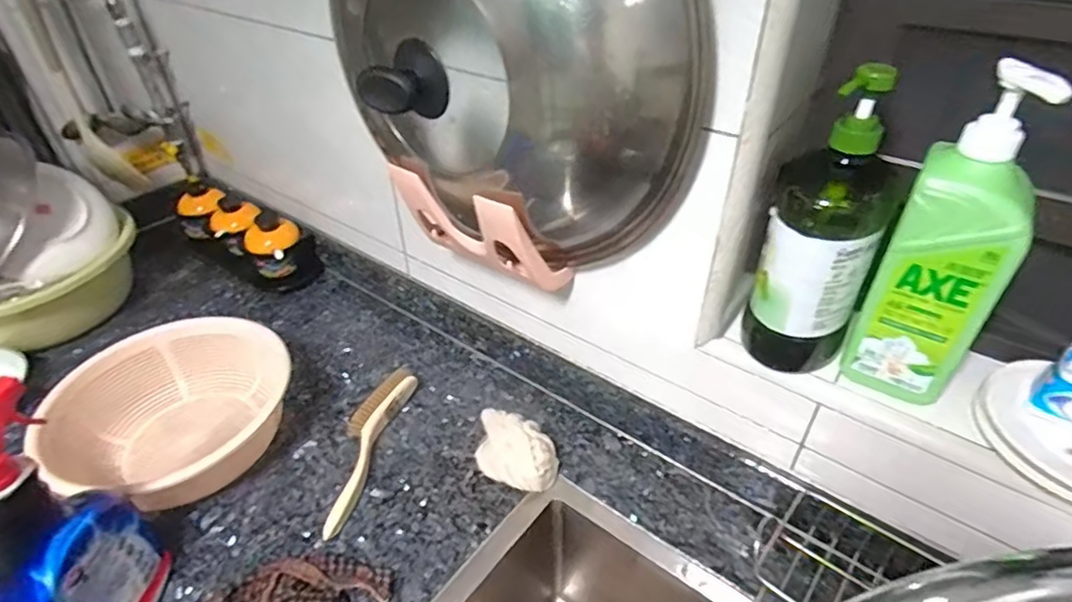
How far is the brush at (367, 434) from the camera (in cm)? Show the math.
Edge pixels: (409, 370), (322, 537)
True size parallel to the image plane ≈ 23.6 cm
Size in the image = √((409 − 322)² + (537 − 370)²) = 188 px
Focal length ≈ 580 px
Depth = focal length × true size / size in the image = 580 × 23.6 / 188 = 72.8 cm
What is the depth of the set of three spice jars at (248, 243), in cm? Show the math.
Edge pixels: (176, 198), (317, 277)
True size parallel to the image plane ≈ 29.7 cm
Size in the image = √((317 − 176)² + (277 − 198)²) = 162 px
Depth = focal length × true size / size in the image = 580 × 29.7 / 162 = 106.3 cm
